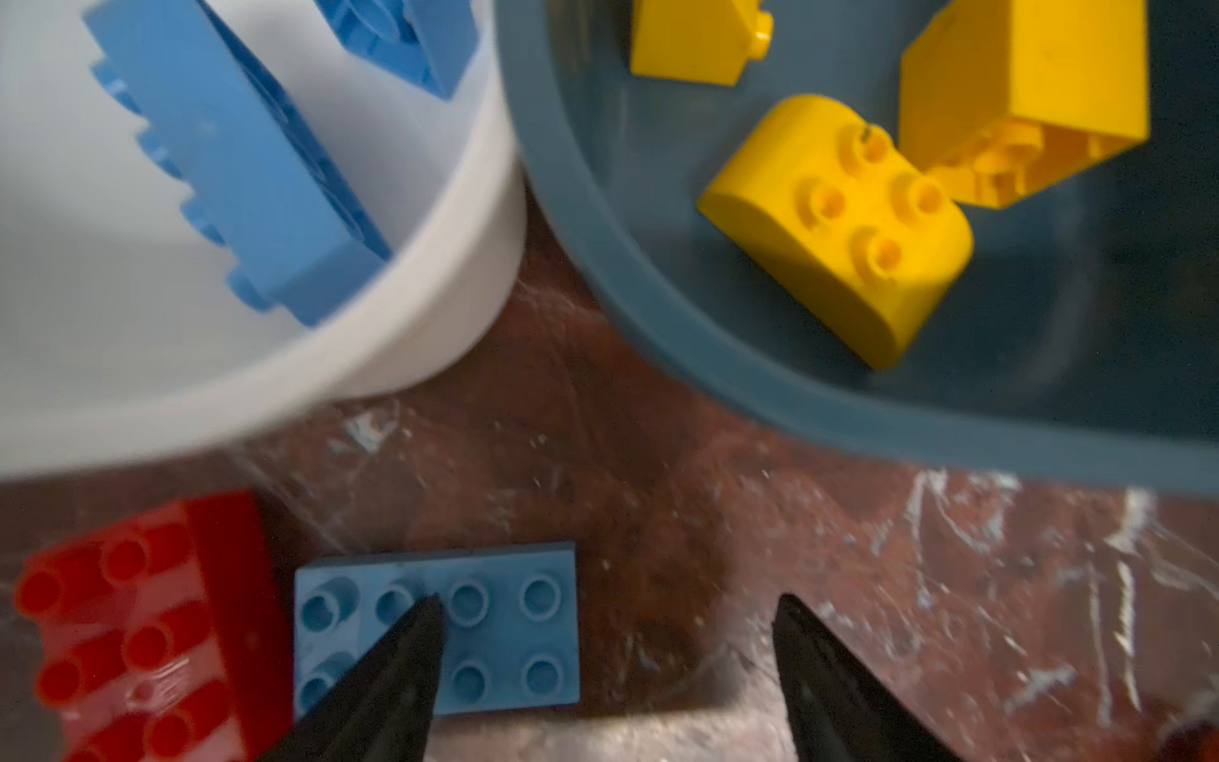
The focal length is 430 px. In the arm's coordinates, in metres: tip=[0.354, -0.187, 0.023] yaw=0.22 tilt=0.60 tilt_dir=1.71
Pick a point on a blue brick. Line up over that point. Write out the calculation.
Blue brick: at (505, 591)
Spot straight below the gripper: (599, 601)
Offset right in the picture ≈ -0.021 m
Offset up in the picture ≈ 0.006 m
Picture right, in the arm's axes = (cos(yaw), sin(yaw)) = (cos(0.22), sin(0.22)) = (0.976, 0.218)
Picture up, in the arm's axes = (-sin(yaw), cos(yaw)) = (-0.218, 0.976)
Move = offset right × picture right + offset up × picture up = -0.021 × (0.976, 0.218) + 0.006 × (-0.218, 0.976) = (-0.022, 0.001) m
Goal = tip + move = (0.354, -0.187) + (-0.022, 0.001) = (0.332, -0.186) m
Length of the move = √((-0.022)² + 0.001²) = 0.022 m
Lined up to begin with (within 0.02 m)? 0.022 ≥ 0.02, so no
